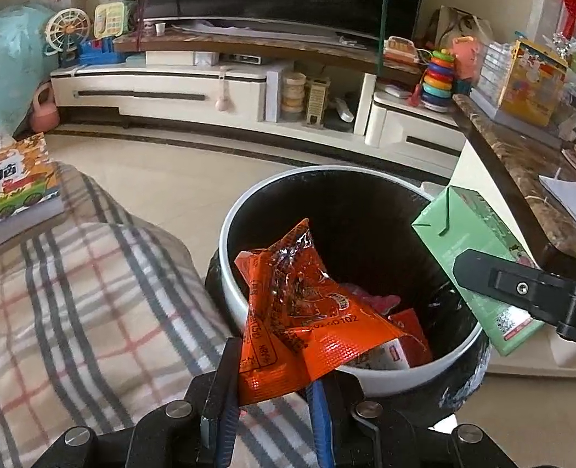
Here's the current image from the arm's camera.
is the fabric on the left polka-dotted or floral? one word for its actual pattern Plaid
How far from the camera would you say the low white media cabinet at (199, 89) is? About 126.4 centimeters
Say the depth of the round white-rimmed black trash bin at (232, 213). About 24.8 centimeters
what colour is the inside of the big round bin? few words black
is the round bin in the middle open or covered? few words open at the top
